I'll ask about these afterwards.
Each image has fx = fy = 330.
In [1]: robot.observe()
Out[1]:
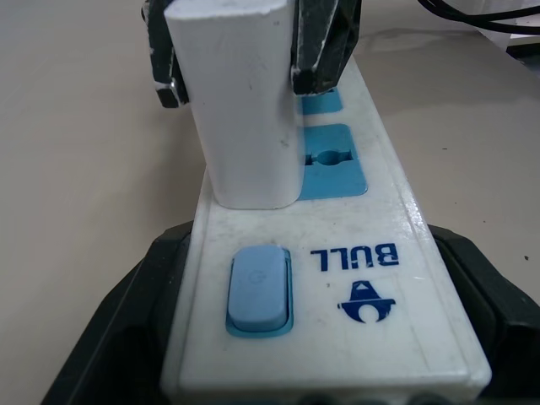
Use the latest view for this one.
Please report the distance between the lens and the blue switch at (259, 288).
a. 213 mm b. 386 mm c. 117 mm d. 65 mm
d
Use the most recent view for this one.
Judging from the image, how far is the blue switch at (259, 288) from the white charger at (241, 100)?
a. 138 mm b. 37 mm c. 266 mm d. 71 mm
b
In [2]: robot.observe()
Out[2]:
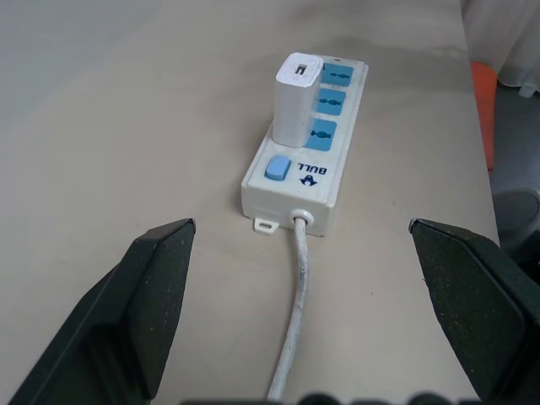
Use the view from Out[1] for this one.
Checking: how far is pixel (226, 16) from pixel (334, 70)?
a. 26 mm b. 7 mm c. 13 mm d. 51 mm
a
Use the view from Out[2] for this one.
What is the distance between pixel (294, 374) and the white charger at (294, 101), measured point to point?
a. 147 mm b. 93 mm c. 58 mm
a
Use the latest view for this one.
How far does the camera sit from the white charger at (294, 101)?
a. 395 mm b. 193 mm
b
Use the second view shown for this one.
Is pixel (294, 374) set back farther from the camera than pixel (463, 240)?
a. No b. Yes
b
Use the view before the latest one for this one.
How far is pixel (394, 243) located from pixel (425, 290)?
12 mm.
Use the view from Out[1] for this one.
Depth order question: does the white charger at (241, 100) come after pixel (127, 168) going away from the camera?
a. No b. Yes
a
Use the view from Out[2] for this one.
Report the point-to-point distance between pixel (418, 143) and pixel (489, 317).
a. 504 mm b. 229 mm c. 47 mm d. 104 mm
b
